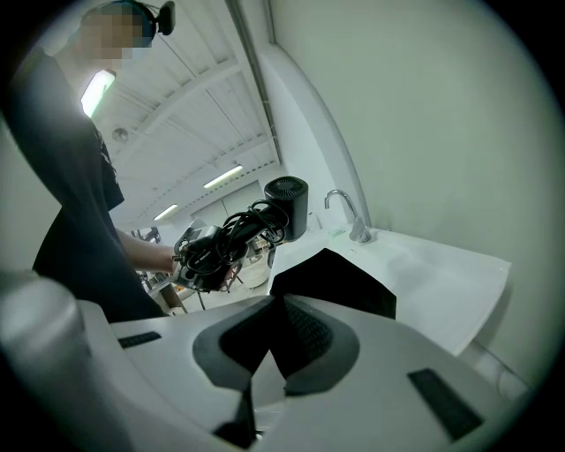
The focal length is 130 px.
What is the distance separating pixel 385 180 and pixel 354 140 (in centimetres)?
27.7

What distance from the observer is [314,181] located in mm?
1176

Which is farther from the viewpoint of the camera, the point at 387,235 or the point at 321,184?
the point at 321,184

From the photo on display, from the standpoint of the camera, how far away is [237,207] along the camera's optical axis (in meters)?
4.317

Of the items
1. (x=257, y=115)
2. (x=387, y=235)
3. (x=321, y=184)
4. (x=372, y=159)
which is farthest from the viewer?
(x=257, y=115)

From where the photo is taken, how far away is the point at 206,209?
423.7cm

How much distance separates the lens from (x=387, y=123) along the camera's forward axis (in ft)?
1.098

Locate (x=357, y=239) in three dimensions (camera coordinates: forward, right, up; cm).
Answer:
(51.3, 32.1, -5.5)

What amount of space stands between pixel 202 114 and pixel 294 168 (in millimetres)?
1684

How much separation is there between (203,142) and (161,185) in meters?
1.708

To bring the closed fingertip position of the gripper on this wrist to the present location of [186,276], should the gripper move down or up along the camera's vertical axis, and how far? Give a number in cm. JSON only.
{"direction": "down", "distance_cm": 4.1}

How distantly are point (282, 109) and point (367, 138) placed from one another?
3.405 feet

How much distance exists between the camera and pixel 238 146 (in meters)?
2.700

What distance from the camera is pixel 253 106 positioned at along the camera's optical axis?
5.583ft

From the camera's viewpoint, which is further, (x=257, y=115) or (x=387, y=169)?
(x=257, y=115)

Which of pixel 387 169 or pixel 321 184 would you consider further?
pixel 321 184

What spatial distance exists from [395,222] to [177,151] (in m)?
3.141

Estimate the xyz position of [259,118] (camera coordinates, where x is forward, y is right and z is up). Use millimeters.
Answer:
(2060, -419, 2006)

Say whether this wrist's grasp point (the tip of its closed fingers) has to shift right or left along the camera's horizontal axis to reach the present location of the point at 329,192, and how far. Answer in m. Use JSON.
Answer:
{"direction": "right", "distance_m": 0.227}

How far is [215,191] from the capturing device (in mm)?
4147

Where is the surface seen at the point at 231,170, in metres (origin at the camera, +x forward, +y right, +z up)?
(3.058, -1.242, 1.388)

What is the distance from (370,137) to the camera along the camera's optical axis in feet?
1.512

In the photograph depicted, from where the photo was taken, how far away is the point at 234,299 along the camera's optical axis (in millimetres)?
1964

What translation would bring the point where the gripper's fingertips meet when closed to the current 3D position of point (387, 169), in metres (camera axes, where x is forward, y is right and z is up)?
(0.340, 0.455, 0.295)

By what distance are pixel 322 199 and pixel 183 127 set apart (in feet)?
7.551

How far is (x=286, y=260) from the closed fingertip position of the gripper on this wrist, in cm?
66.6

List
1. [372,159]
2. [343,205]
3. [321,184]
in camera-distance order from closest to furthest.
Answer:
1. [372,159]
2. [343,205]
3. [321,184]
